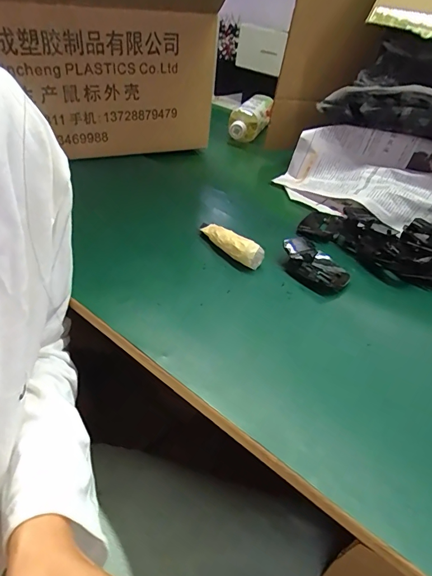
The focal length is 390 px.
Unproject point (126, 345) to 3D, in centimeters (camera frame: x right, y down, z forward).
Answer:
(-8.0, 5.1, 35.4)

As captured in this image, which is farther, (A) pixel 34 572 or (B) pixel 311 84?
(B) pixel 311 84

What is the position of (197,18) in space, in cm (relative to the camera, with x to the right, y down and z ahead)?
(-2.7, -39.7, 58.1)

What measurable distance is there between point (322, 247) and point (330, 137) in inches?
10.51

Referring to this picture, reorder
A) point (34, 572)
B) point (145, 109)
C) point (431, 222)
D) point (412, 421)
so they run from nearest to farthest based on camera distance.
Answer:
point (34, 572) < point (412, 421) < point (431, 222) < point (145, 109)

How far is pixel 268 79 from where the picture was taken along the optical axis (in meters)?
0.999

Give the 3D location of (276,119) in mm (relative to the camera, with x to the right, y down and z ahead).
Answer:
(110, -308, 723)

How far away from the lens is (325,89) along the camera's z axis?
0.679 m

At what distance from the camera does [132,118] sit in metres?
0.646

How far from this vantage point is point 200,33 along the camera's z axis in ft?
1.978

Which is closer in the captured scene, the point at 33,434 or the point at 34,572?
the point at 34,572

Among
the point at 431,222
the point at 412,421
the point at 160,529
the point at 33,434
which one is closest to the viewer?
the point at 33,434

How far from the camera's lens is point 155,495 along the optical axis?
1.505ft

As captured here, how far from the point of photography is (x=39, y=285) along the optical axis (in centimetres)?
26.4

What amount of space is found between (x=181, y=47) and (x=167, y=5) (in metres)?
0.062

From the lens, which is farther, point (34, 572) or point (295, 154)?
point (295, 154)

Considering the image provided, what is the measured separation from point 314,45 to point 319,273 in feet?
1.348

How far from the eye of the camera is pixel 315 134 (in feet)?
2.129

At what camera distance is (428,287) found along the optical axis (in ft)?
1.452

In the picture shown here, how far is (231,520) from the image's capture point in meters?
0.451

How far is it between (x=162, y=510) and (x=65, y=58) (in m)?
0.608

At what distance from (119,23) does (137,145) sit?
6.78 inches

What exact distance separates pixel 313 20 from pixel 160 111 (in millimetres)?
271
